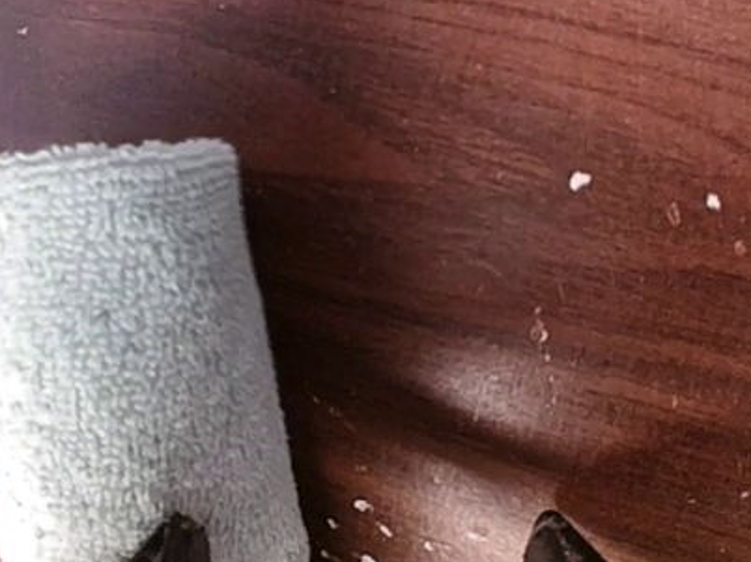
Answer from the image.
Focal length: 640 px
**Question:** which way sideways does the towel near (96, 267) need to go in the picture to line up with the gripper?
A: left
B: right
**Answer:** B

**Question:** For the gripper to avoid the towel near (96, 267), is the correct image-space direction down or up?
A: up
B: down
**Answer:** B

